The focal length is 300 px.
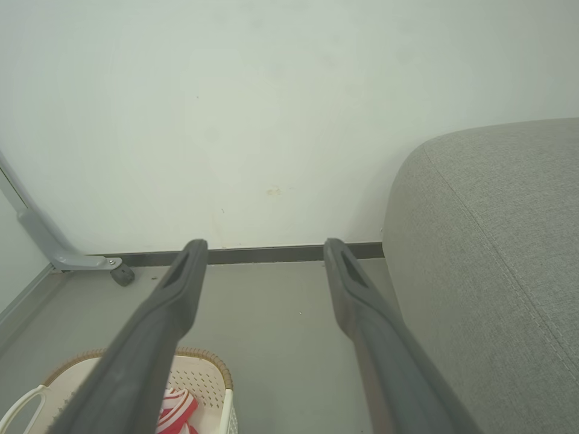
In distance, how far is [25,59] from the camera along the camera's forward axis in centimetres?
54.0

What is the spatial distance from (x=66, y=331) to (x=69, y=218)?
29.6 cm

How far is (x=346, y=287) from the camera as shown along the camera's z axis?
88mm

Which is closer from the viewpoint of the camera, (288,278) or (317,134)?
(317,134)

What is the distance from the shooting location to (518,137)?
399 millimetres

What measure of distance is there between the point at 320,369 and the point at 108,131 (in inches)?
25.59

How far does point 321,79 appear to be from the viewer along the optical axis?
53.2 centimetres

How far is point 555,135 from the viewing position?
382 mm

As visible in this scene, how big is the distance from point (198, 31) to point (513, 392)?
62.1 centimetres

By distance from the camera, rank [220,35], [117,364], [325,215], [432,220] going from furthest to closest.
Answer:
[325,215] > [220,35] > [432,220] > [117,364]

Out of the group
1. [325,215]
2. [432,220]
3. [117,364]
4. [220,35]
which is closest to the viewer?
[117,364]

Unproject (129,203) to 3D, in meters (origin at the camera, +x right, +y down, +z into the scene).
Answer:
(-0.395, -0.034, 0.711)

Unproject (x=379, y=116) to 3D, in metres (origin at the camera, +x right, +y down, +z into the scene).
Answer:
(0.166, -0.184, 0.558)

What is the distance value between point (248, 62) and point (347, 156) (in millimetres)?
253

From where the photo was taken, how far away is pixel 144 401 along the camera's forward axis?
5.7 centimetres

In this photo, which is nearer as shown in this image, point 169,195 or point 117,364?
point 117,364

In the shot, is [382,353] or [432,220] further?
[432,220]

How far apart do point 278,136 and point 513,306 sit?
0.47 meters

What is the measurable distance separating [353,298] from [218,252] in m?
0.73

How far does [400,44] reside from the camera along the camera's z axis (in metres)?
0.49

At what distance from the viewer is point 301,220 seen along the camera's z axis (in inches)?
27.56

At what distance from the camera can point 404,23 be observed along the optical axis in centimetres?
47.5

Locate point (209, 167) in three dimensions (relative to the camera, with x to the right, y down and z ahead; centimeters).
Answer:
(-17.4, -10.7, 64.3)
